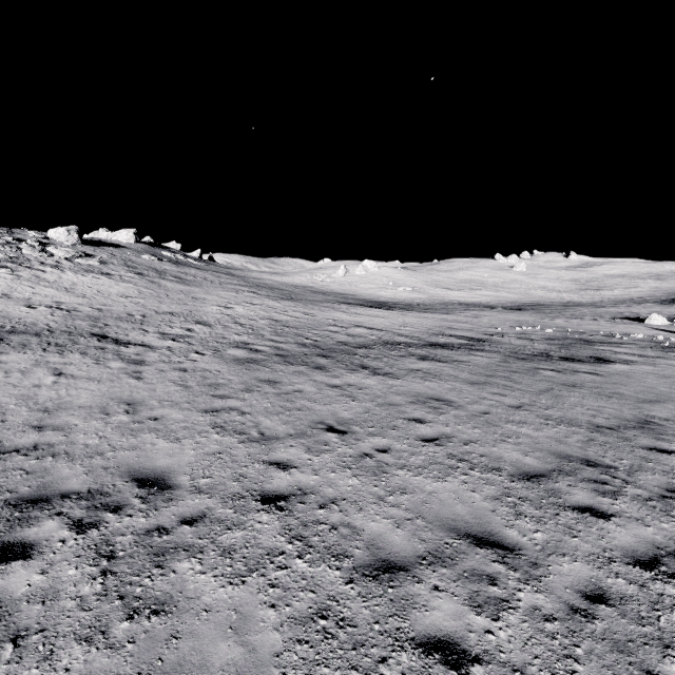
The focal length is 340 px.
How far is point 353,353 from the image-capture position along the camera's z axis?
1595 centimetres

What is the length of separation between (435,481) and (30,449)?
27.5ft

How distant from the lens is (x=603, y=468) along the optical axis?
7438mm

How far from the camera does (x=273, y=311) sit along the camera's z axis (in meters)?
26.0

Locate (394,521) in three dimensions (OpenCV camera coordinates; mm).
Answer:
(950, 3042, 5578)

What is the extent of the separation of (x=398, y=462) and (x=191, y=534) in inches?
163

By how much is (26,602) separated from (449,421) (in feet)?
28.6

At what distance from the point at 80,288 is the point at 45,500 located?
2631 cm

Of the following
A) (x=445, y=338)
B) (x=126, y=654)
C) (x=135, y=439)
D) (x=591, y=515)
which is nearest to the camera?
(x=126, y=654)

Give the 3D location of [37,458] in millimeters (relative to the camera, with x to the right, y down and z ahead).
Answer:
(-6025, 2425, 6777)

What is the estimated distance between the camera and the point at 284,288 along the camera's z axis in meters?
47.6

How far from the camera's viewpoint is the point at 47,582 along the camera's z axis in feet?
13.9

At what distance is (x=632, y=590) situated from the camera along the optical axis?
456 cm

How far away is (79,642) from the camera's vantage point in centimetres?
361

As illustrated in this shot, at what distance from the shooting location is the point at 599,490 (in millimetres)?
6656

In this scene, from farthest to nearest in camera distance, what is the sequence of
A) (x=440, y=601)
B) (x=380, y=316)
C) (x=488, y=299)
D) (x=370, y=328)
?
(x=488, y=299) > (x=380, y=316) > (x=370, y=328) > (x=440, y=601)

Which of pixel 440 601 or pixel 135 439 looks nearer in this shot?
pixel 440 601

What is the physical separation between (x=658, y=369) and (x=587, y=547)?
15.8 metres

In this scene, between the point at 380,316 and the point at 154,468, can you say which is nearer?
the point at 154,468

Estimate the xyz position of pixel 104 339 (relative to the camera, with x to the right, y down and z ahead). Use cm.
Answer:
(-1079, 7, 1566)

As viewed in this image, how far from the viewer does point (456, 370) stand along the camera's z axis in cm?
1417

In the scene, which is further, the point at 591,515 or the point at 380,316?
the point at 380,316

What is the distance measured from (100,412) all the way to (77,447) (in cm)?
178
